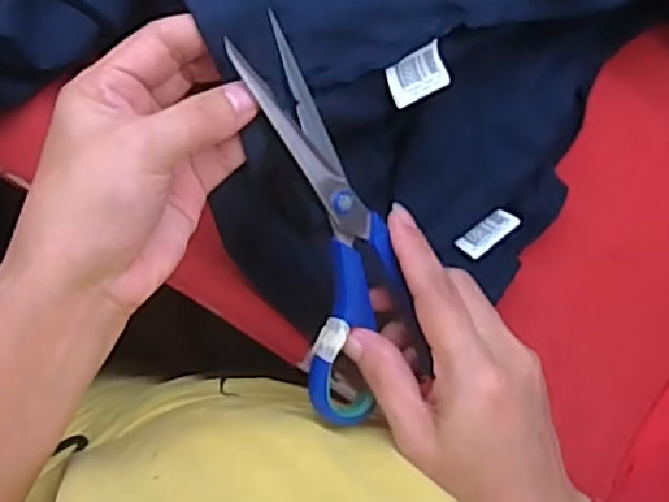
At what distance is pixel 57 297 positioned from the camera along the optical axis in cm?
27.5

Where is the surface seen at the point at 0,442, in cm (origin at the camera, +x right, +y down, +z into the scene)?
(-12.7, 7.3, 28.4)

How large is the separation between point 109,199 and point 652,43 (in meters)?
0.343

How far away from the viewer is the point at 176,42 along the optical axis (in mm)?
300

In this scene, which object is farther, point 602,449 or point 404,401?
point 602,449

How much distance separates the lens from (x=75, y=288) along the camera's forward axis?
0.277 metres

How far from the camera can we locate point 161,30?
0.298 meters

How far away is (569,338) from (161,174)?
293 millimetres

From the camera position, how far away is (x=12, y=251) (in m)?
0.282

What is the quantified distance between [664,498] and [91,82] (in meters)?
0.408

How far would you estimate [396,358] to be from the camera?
0.333 meters

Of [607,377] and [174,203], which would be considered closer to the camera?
[174,203]

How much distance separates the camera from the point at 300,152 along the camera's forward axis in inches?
12.41

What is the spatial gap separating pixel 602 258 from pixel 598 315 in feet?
0.113

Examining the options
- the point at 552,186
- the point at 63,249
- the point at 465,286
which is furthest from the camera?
the point at 552,186

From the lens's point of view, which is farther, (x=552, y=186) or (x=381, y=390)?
(x=552, y=186)

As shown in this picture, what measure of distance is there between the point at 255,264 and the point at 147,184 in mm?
157

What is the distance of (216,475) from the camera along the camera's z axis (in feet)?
0.988

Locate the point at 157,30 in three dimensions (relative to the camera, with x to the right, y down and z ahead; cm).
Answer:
(-6.8, -8.5, 29.8)

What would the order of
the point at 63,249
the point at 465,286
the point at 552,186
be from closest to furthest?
the point at 63,249 < the point at 465,286 < the point at 552,186

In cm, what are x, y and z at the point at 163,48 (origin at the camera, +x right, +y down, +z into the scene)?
(-6.6, -7.8, 29.9)

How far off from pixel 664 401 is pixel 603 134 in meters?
0.164

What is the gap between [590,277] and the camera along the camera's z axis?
47.4 centimetres
